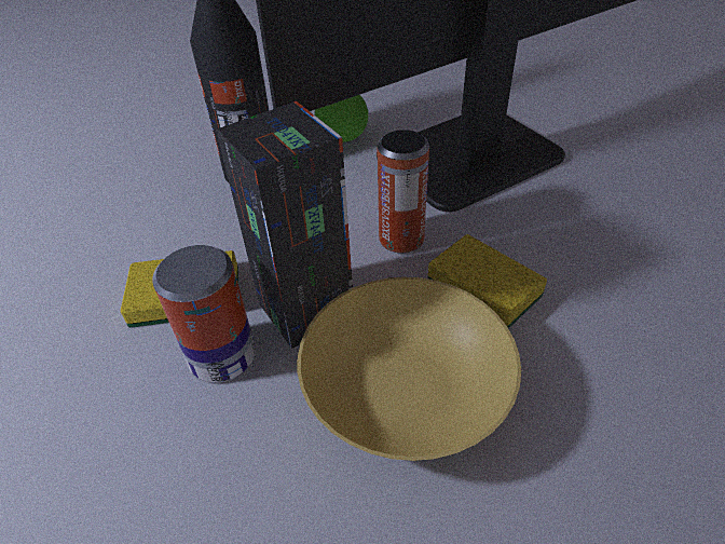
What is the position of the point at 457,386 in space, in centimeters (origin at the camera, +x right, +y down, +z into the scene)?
(8.7, 10.5, 50.7)

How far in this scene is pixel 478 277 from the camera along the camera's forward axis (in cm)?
57.3

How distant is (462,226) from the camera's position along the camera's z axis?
0.673m

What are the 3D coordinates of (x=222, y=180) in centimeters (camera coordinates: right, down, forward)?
(-19.1, -12.5, 75.8)

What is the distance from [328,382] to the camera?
50.0 centimetres

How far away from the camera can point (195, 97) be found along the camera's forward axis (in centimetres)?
93.2

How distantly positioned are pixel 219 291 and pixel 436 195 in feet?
1.131

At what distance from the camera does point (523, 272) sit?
577 millimetres

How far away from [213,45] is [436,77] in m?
0.455

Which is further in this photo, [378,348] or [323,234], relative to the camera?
[378,348]

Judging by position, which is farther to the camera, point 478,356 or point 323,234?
point 478,356

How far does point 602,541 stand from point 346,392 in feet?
0.757

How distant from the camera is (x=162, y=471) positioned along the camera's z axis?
0.464 meters

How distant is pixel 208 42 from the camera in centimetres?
61.1

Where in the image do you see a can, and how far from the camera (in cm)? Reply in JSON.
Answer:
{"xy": [206, 312], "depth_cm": 45.4}

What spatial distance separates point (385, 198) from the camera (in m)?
0.591

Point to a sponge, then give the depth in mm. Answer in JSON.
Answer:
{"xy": [489, 277], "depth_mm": 573}

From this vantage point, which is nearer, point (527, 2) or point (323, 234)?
point (323, 234)

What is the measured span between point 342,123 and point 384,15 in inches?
8.55

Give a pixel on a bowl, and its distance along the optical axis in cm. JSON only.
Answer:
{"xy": [409, 368], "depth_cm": 52.4}
